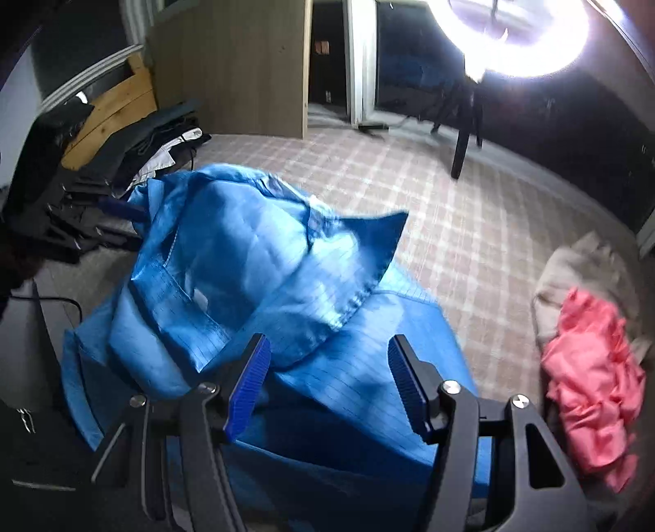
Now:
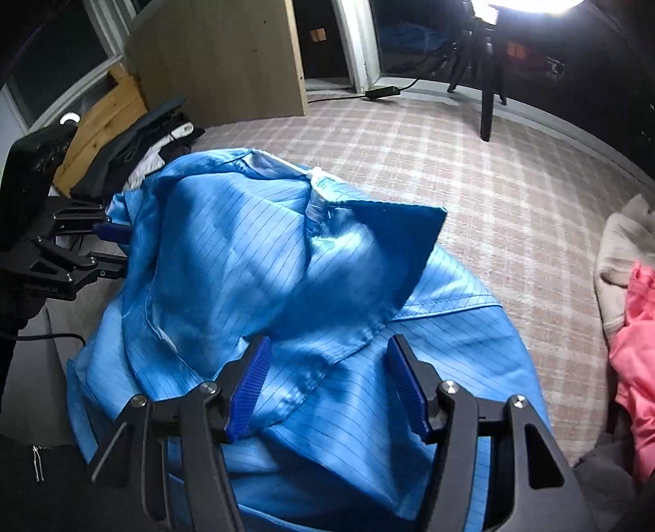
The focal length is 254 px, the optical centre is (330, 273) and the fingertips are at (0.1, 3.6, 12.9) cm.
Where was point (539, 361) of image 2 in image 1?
[473, 357]
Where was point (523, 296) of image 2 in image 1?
[463, 305]
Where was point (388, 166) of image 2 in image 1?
[367, 196]
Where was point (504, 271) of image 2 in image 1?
[450, 286]
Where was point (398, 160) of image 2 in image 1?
[376, 191]
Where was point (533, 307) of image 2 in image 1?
[471, 314]
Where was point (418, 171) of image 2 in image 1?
[391, 202]
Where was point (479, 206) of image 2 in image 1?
[437, 235]
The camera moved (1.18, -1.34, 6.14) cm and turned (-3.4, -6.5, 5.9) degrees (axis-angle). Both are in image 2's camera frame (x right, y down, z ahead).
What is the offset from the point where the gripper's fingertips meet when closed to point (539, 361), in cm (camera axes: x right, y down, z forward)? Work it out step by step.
Match in image 1: (473, 357)
Lens distortion: too large to triangulate
Estimated depth: about 13.4 cm
Right of the camera: about 15.9 cm
Down from the camera: about 6.8 cm
Offset = (right, down, depth) - fingertips = (15.9, 6.8, 13.4) - (0.1, 3.6, 12.9) = (15.8, 3.2, 0.5) cm
Between the fingers? no
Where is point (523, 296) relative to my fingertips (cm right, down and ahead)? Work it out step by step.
Match in image 1: (463, 305)
Lens distortion: too large to triangulate
Estimated depth: about 16.1 cm
Right of the camera: about 15.6 cm
Down from the camera: about 1.9 cm
Offset = (right, down, depth) - fingertips = (15.6, 1.9, 16.1) - (0.1, 3.6, 12.9) = (15.5, -1.7, 3.2) cm
Between the fingers? no
